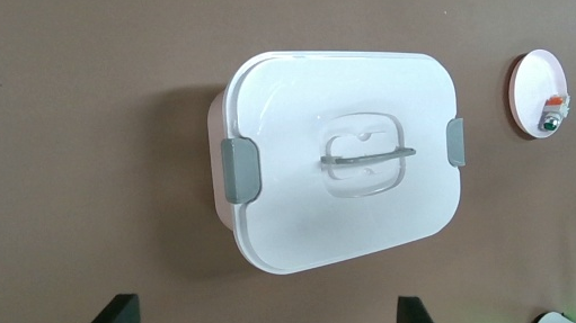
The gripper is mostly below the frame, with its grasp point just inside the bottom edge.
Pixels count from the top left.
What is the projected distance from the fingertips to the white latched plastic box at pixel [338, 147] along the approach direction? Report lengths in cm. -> Estimated 33.2 cm.
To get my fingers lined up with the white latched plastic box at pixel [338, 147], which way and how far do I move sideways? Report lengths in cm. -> 5.8 cm right, more or less.
